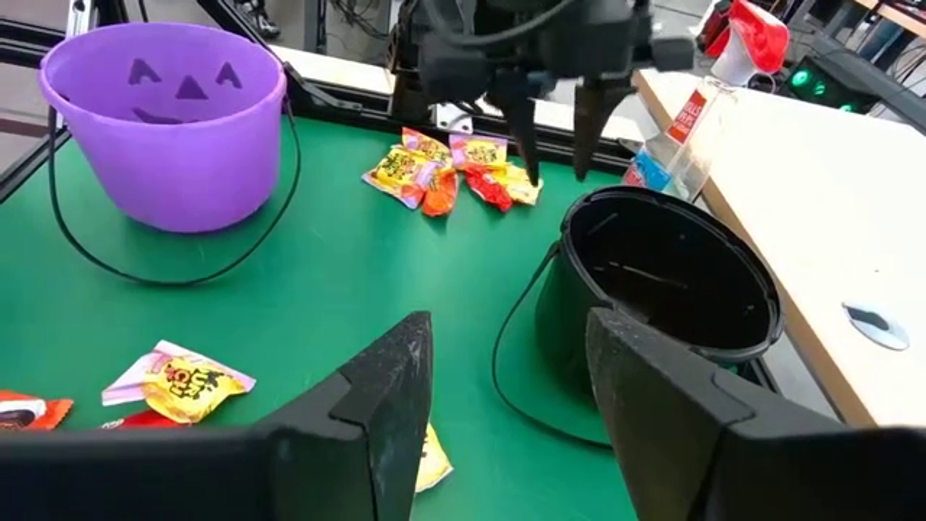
keeping the gripper still, which horizontal direction in the frame should the black bucket near column 651, row 259 go to line up with it? Answer in JSON.
=> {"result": "left"}
which way does the black bucket near column 651, row 259 need to move to get to the packet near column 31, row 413? left or right? Answer in JSON.
=> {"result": "left"}
Does the black bucket near column 651, row 259 lie closer to the camera than the packet, or farther from it? Answer in JSON.
=> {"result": "farther"}
To land on the packet, should the black bucket near column 651, row 259 move up or down on screen? Answer in JSON.
=> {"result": "down"}
